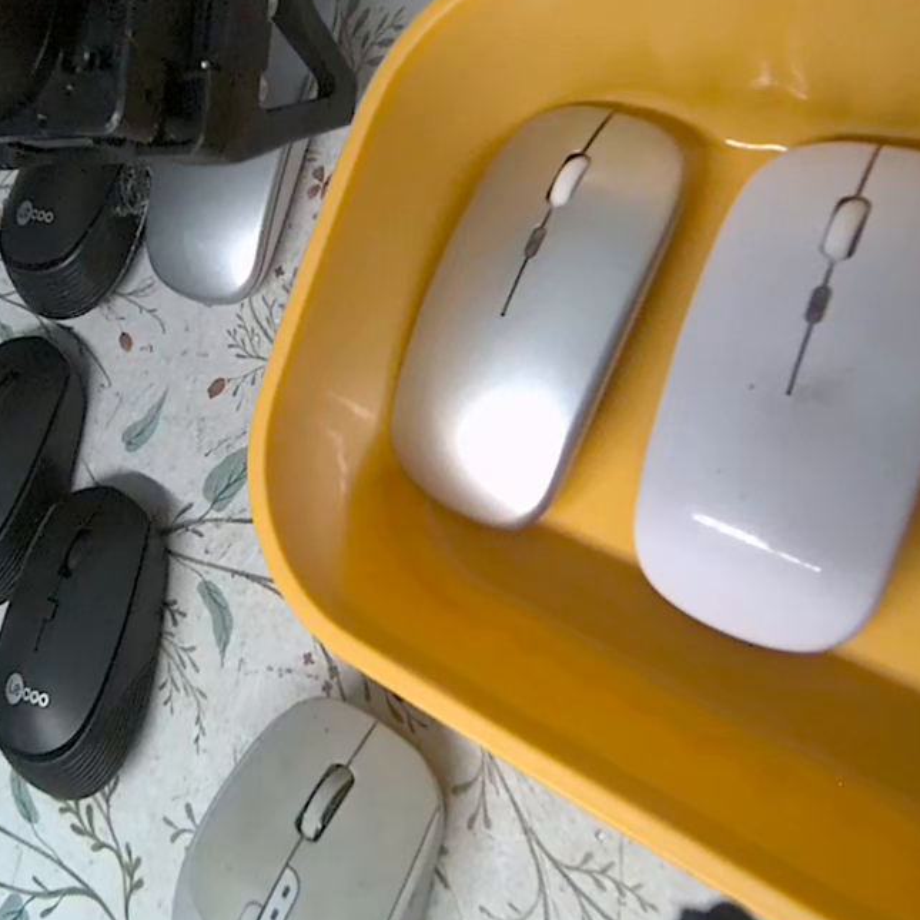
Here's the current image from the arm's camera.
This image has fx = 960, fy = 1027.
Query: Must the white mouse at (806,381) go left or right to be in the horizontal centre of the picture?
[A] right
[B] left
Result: B
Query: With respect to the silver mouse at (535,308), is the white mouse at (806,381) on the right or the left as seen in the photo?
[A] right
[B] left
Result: A
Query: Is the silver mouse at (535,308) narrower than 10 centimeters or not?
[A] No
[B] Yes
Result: B
